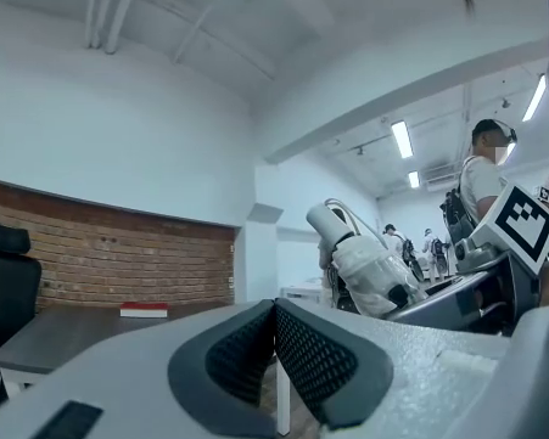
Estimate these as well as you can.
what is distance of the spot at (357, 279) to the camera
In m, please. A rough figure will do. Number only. 0.2
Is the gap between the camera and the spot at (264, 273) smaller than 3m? yes
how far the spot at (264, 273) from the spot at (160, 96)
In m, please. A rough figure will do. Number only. 2.0
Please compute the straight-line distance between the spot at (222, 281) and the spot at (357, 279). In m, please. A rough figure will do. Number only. 1.7
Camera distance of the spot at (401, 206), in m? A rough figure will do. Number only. 5.1
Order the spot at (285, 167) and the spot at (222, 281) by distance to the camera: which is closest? spot at (222, 281)
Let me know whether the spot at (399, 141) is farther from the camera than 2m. yes
